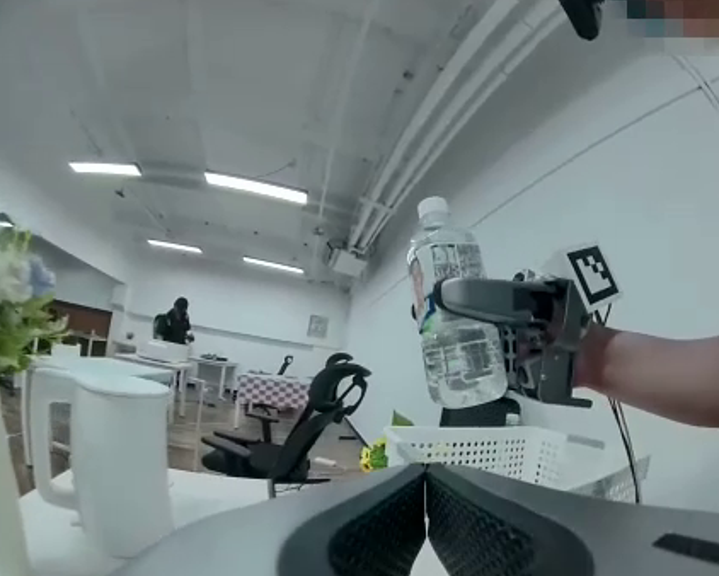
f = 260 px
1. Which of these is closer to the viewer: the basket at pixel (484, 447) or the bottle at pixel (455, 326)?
The bottle
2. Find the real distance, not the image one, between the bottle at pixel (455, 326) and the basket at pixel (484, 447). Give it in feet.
Approximately 1.2ft
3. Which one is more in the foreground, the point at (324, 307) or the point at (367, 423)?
The point at (367, 423)
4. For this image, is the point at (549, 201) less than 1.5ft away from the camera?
No
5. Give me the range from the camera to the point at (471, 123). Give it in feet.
Approximately 7.3ft
